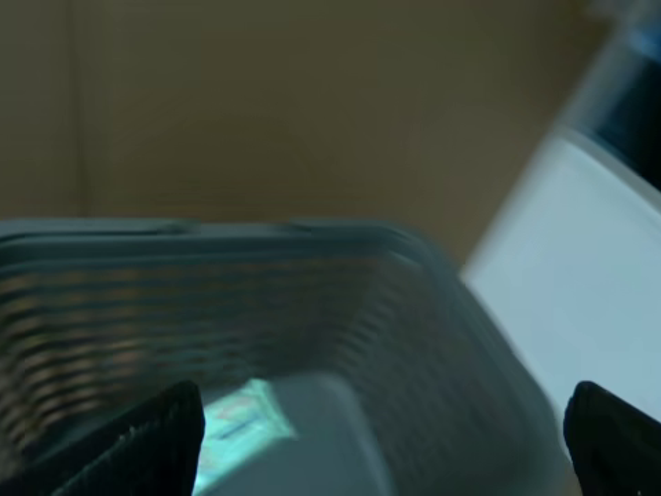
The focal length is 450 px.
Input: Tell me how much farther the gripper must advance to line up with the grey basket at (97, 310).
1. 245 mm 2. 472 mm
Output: 1. 245 mm
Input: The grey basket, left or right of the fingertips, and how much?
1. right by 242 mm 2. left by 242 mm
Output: 2. left by 242 mm
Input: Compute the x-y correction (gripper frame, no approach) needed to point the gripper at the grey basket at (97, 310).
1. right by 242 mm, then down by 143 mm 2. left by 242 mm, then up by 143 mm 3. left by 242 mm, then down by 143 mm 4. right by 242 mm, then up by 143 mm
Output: 3. left by 242 mm, then down by 143 mm
